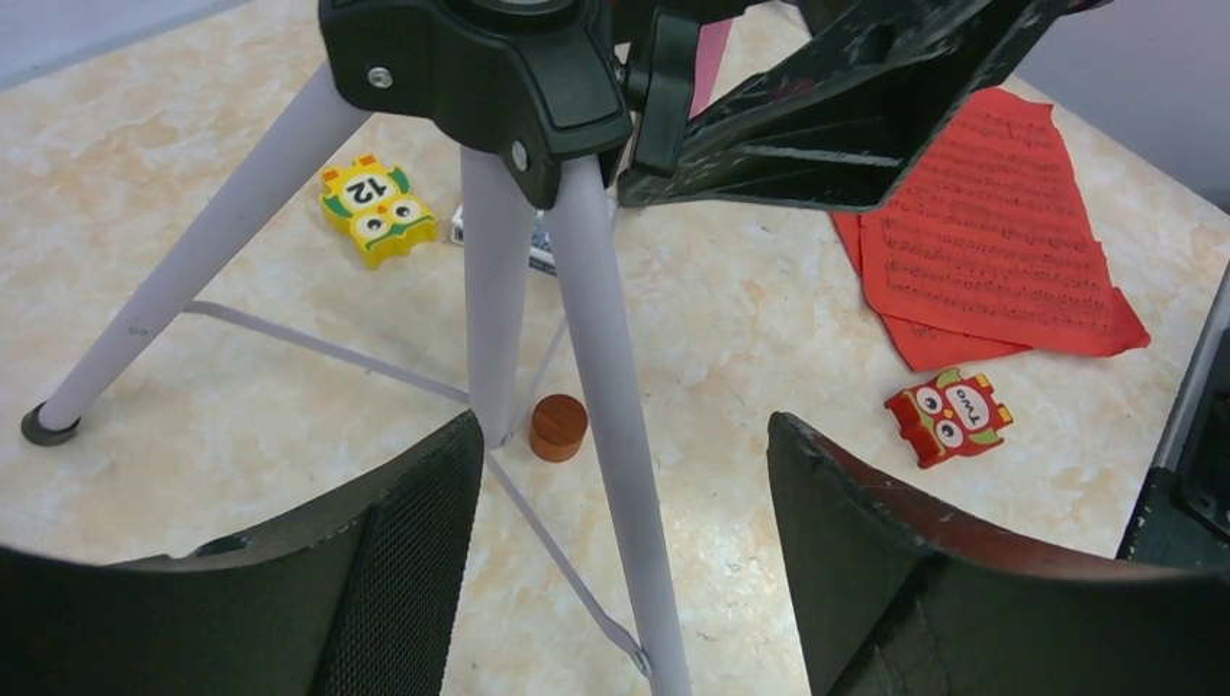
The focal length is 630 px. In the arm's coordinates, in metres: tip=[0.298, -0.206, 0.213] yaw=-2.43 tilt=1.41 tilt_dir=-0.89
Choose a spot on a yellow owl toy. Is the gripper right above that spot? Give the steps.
Yellow owl toy: at (382, 216)
Where the gripper would land: (625, 429)
Error right in the picture: about -0.123 m
Error up in the picture: about 0.202 m
Picture right, in the arm's axes = (cos(yaw), sin(yaw)) = (cos(-2.43), sin(-2.43)) = (-0.757, -0.653)
Picture up, in the arm's axes = (-sin(yaw), cos(yaw)) = (0.653, -0.757)
Move = error right * picture right + error up * picture up = -0.123 * (-0.757, -0.653) + 0.202 * (0.653, -0.757) = (0.225, -0.073) m
New position = tip + move = (0.298, -0.206) + (0.225, -0.073) = (0.523, -0.279) m
Length of the move = sqrt(0.225^2 + (-0.073)^2) = 0.237 m
Lined up (within 0.02 m)? 0.237 >= 0.02, so no
